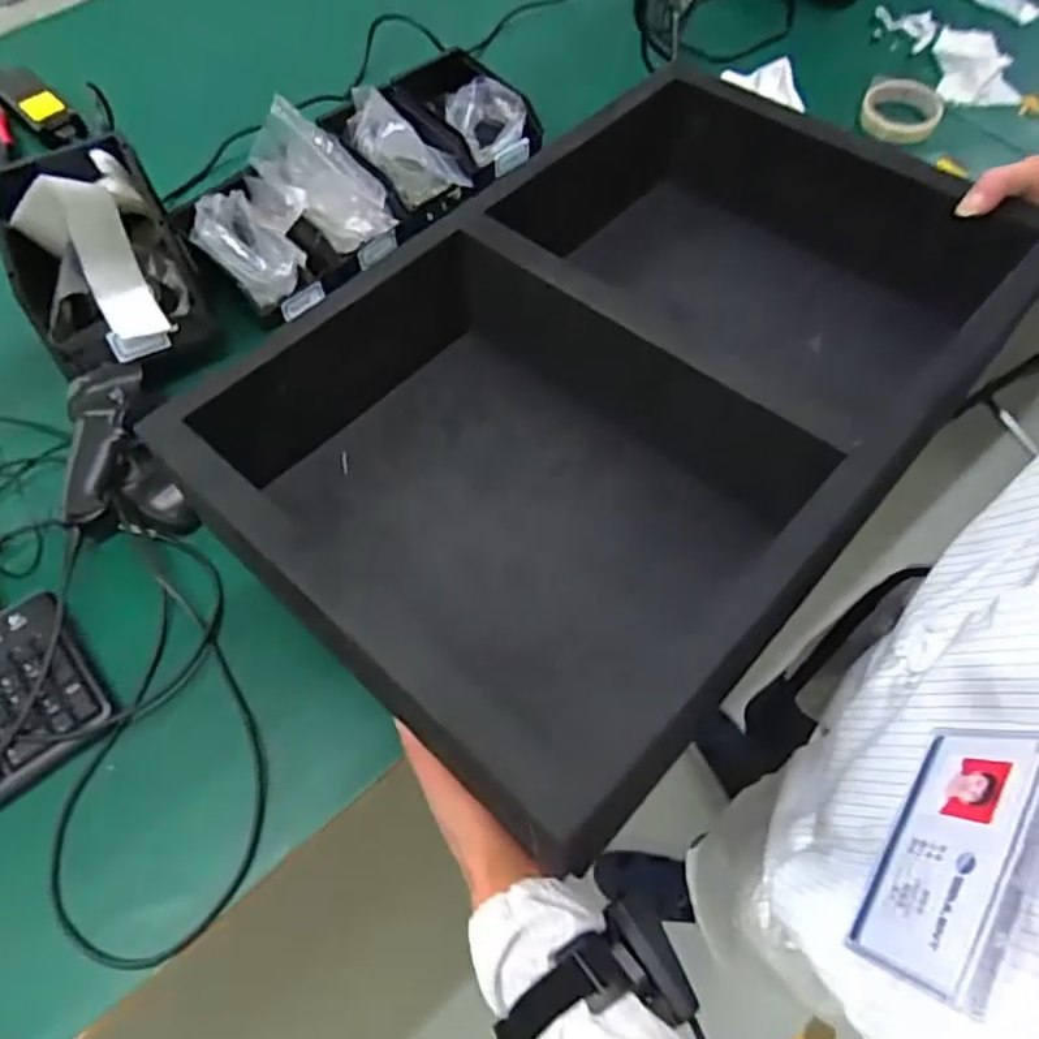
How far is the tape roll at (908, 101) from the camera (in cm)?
95.6
